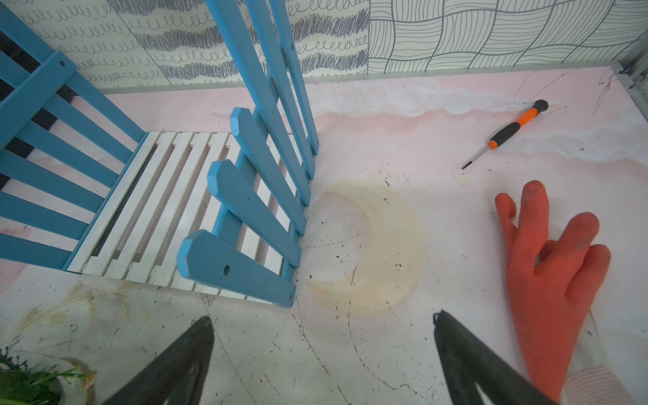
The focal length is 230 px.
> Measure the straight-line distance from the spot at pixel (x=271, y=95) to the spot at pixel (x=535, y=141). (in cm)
Roughly 32.7 cm.
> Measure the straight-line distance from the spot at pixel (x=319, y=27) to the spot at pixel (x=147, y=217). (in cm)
Roughly 35.5 cm.
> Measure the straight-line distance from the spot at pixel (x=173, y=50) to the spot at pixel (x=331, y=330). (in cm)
Roughly 50.3 cm.
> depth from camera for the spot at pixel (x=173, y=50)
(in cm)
Roughly 41.4 cm.
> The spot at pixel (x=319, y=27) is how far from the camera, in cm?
Roughly 35.2 cm.
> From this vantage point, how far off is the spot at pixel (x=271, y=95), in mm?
Roughly 172 mm.
